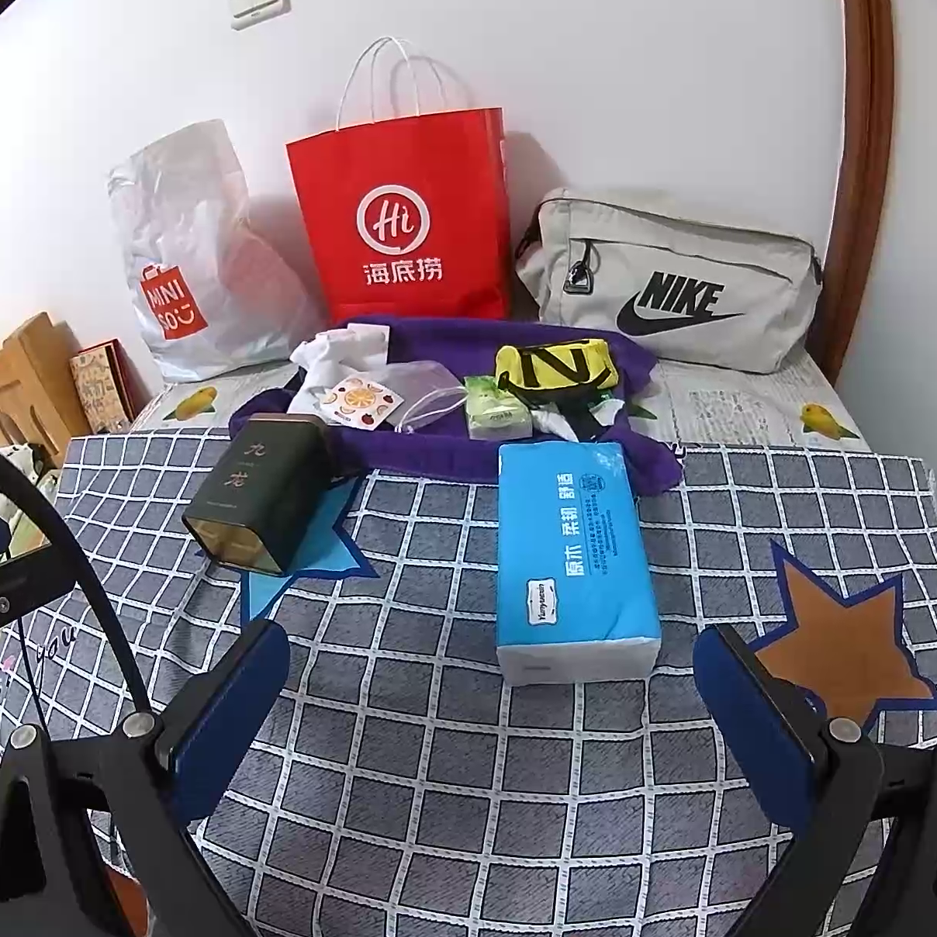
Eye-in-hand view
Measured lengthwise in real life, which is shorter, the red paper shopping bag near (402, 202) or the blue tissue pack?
the blue tissue pack
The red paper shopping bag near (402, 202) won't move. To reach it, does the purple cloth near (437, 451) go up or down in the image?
up
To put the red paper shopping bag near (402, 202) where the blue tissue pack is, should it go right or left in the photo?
right
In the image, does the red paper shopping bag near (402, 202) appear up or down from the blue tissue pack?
up
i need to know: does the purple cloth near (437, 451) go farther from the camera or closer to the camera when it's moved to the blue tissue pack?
closer
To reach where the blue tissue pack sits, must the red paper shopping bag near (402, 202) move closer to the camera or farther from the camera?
closer
